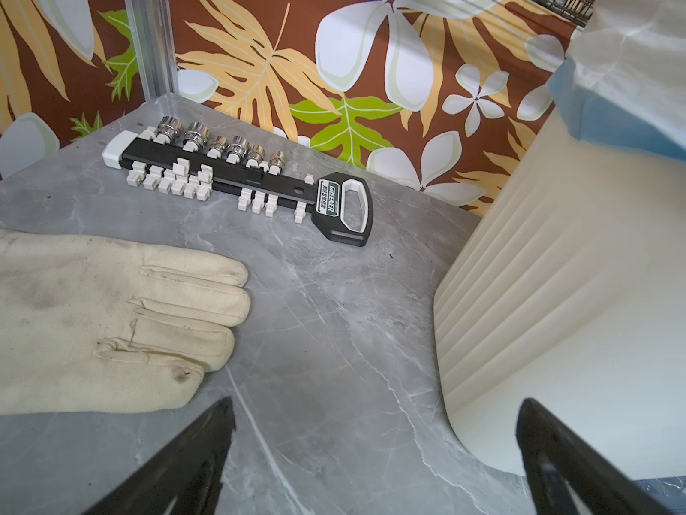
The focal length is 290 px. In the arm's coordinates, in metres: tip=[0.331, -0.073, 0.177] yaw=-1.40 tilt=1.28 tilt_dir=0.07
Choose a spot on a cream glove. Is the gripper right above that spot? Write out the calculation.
Cream glove: pixel (96, 320)
Going straight down, the gripper lands at: (291, 502)
Offset right in the picture ≈ -0.167 m
Offset up in the picture ≈ 0.093 m
Picture right, in the arm's axes = (cos(yaw), sin(yaw)) = (cos(-1.40), sin(-1.40)) = (0.170, -0.985)
Picture up, in the arm's axes = (-sin(yaw), cos(yaw)) = (0.985, 0.170)
Move = offset right × picture right + offset up × picture up = -0.167 × (0.170, -0.985) + 0.093 × (0.985, 0.170) = (0.063, 0.180) m
Target = tip + move = (0.331, -0.073) + (0.063, 0.180) = (0.394, 0.107) m
Distance to move = √(0.063² + 0.180²) = 0.191 m
Lined up (within 0.02 m)? 0.191 ≥ 0.02, so no
